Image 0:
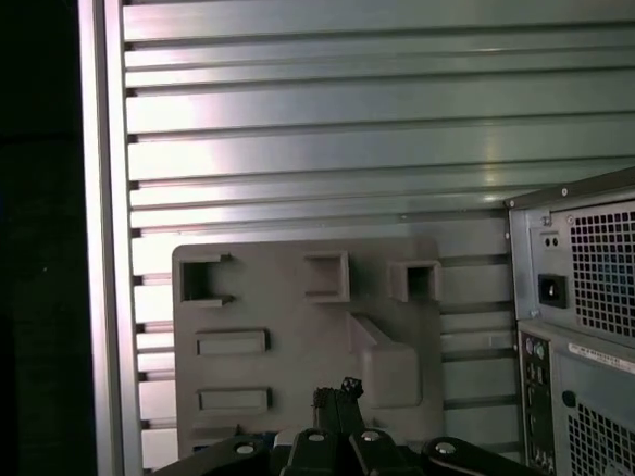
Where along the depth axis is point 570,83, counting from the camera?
I'd say 372 millimeters.
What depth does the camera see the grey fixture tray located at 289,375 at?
348 millimeters or so.
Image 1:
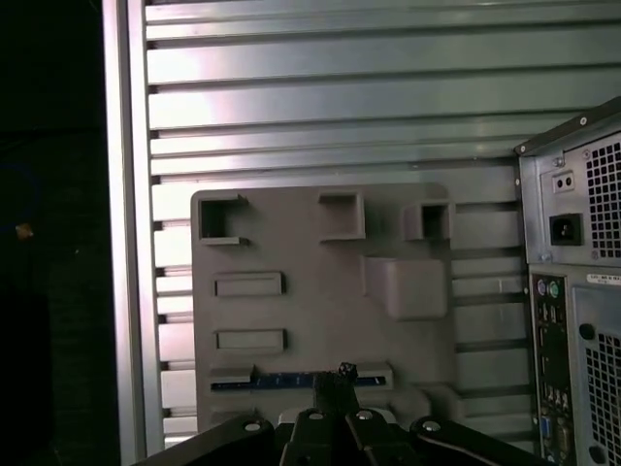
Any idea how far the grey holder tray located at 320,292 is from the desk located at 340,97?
roughly 168 millimeters
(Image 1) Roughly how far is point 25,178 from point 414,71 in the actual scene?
I get 1225 millimeters.
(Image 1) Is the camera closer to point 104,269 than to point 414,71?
No
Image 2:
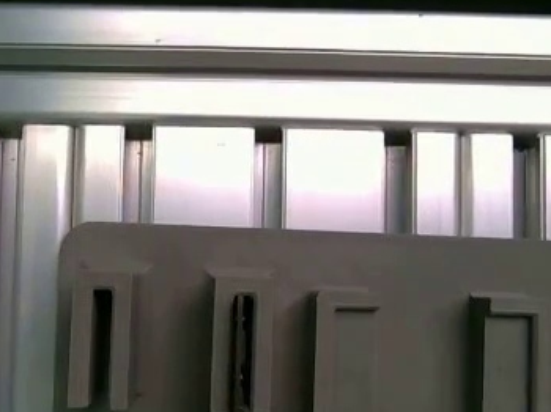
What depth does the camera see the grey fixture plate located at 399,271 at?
Its depth is about 186 millimeters.
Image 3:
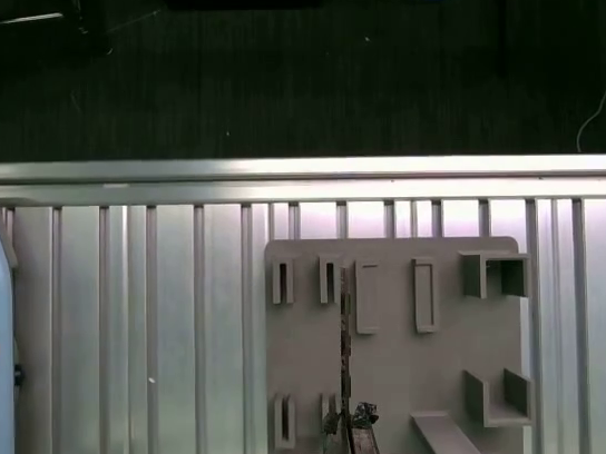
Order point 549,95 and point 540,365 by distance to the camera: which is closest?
Point 540,365 is closer to the camera.
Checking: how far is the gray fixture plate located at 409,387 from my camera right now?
The camera is 347 millimeters from the gray fixture plate located at 409,387.
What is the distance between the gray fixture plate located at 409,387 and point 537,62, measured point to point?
I get 1159 millimeters.
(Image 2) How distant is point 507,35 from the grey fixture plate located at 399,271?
About 81 millimeters, straight-line.
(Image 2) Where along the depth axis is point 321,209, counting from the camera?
Somewhere near 191 millimeters.
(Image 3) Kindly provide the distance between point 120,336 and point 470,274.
About 286 millimeters apart.
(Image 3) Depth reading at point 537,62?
The camera is 1188 millimeters from point 537,62.
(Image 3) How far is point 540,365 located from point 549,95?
~1067 millimeters
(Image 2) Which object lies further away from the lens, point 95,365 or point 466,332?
Probably point 466,332.
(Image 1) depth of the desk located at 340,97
About 332 millimeters.
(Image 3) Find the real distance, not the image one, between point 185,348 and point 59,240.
Roughly 139 millimeters in a straight line.
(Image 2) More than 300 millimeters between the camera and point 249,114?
No
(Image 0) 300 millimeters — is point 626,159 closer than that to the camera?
No
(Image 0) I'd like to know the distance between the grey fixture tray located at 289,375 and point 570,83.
Estimated: 344 millimeters.
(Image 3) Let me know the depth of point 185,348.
Estimated at 361 millimeters.
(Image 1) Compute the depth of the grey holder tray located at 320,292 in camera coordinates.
Maybe 319 millimeters.
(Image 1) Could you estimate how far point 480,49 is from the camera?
Looks like 333 millimeters.
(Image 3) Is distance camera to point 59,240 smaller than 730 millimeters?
Yes
